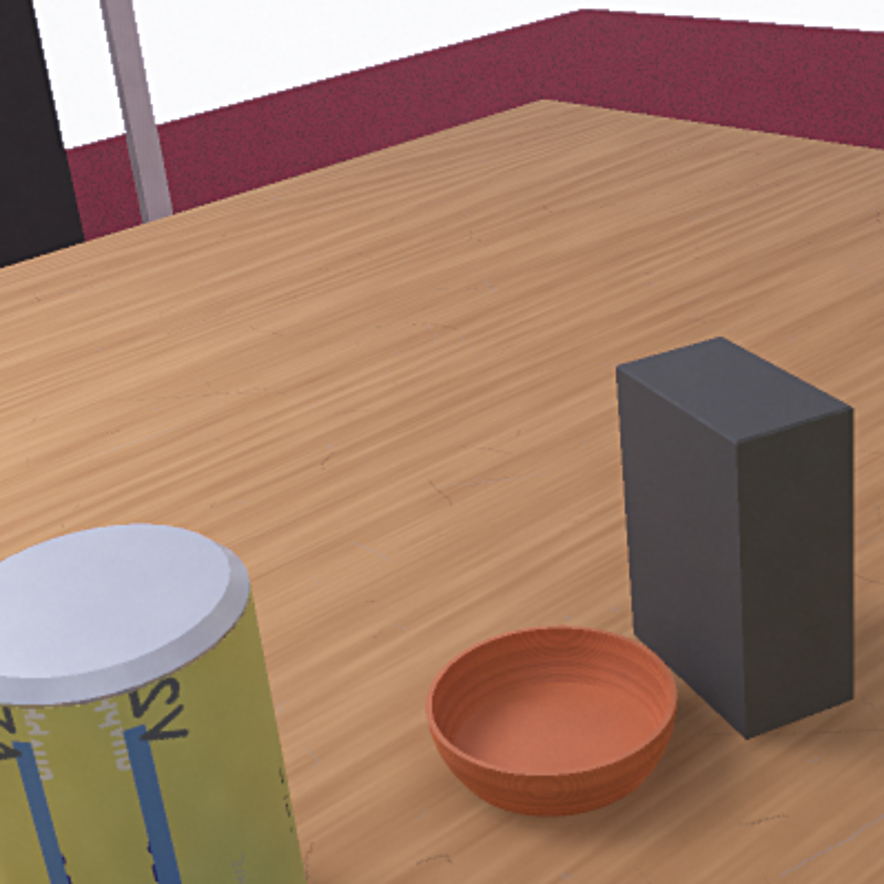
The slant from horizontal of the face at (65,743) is 90 deg.
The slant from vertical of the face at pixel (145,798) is 0 deg.
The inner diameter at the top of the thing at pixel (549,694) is 7.1 centimetres.
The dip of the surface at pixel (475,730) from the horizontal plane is 1 deg.
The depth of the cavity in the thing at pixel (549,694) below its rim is 1.7 centimetres.
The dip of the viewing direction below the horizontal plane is 26 deg.
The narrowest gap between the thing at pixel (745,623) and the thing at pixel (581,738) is 1.3 centimetres.
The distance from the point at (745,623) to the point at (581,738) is 6.3 centimetres.
